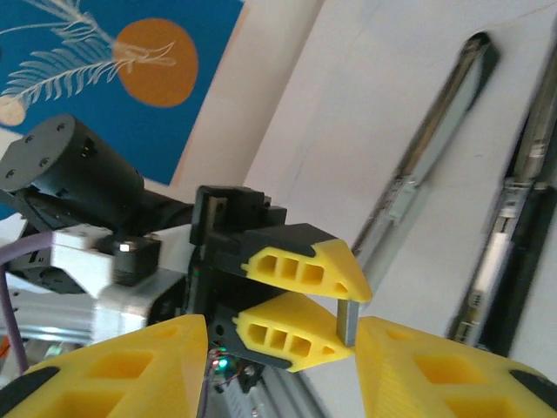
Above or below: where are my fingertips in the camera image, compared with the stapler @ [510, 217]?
below
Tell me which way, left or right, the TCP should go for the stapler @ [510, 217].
right
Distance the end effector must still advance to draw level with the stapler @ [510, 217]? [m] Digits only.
0.137
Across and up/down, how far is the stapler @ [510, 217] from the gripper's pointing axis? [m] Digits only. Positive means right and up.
(0.157, -0.037)
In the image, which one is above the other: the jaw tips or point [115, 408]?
the jaw tips
